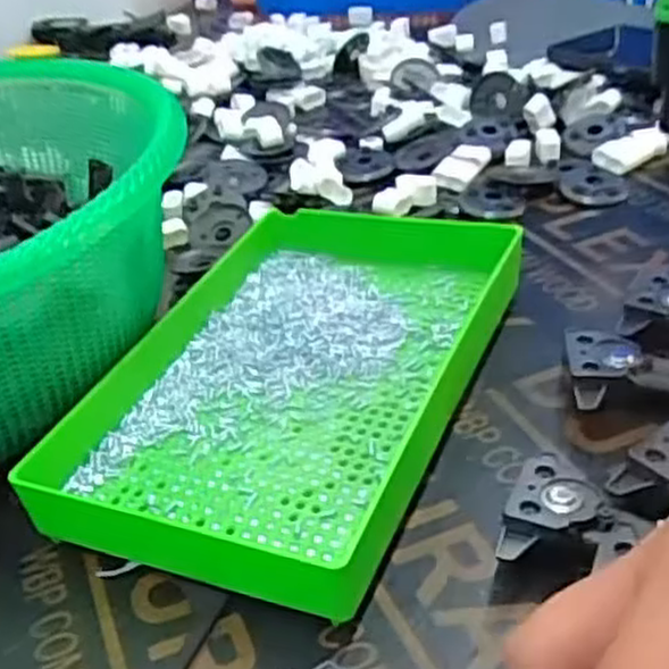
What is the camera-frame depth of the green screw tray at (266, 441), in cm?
40.2
